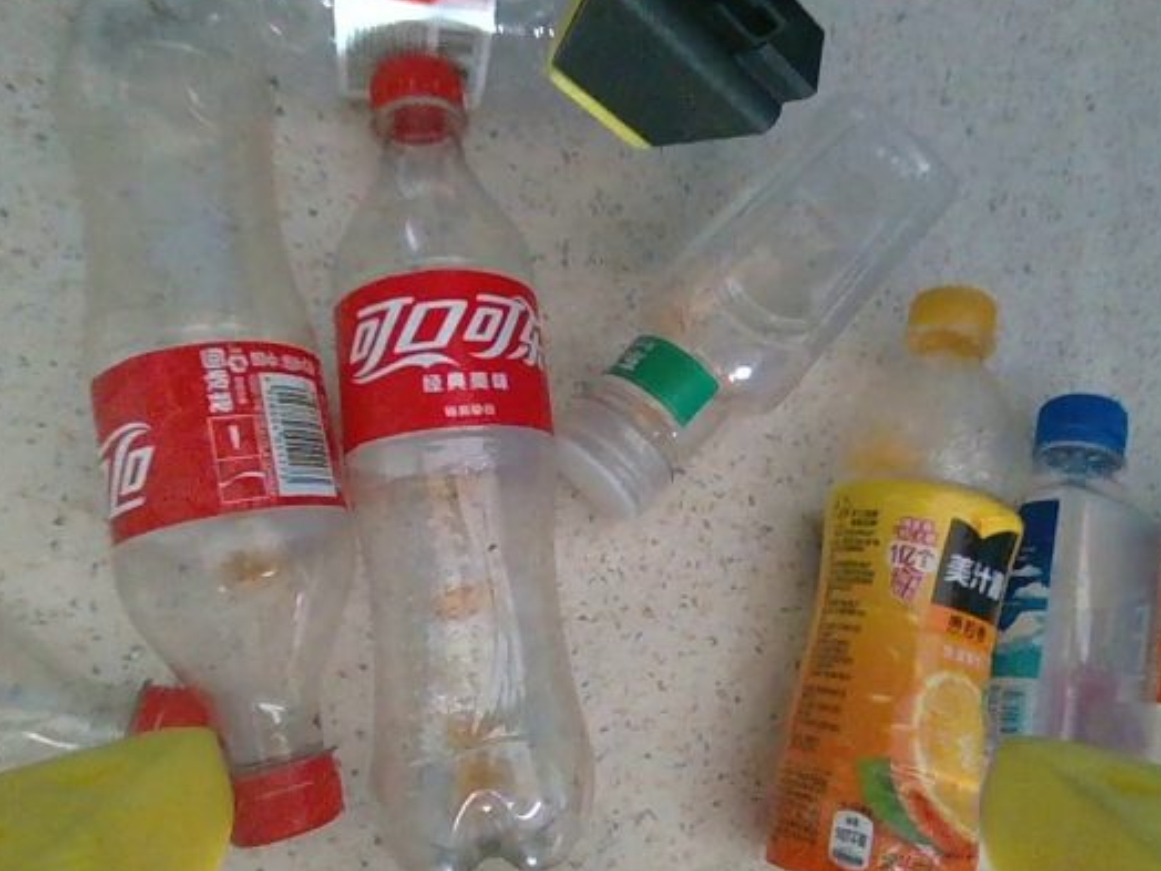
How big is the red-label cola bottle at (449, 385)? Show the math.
True size ≈ 23.9 cm
Endpoints: (421, 55), (489, 856)
Size in the image = √((489 − 421)² + (856 − 55)²) = 804 px
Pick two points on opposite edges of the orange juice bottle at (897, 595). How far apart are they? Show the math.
True size ≈ 5.3 cm
Endpoints: (820, 585), (998, 608)
Size in the image = √((998 − 820)² + (608 − 585)²) = 179 px
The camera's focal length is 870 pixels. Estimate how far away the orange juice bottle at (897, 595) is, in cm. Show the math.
Depth = focal length × true size / size in the image = 870 × 5.3 / 179 = 25.8 cm
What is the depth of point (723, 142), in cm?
34.7
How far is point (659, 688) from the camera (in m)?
0.290
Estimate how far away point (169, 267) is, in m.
0.230
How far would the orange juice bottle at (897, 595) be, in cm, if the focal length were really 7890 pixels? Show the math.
Depth = focal length × true size / size in the image = 7890 × 5.3 / 179 = 233.6 cm
